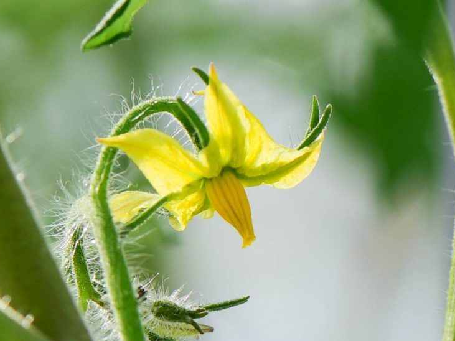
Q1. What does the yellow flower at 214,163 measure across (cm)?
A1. It's about 2.5 centimeters across.

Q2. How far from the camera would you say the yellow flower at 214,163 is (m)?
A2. Depth: 0.126 meters.

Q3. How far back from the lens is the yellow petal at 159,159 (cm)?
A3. Estimated at 12.1 centimeters.

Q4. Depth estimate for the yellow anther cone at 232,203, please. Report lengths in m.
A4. 0.128 meters, roughly.

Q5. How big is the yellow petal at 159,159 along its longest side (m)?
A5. I'd guess 0.011 meters.

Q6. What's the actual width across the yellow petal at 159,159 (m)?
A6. Somewhere near 0.005 meters.

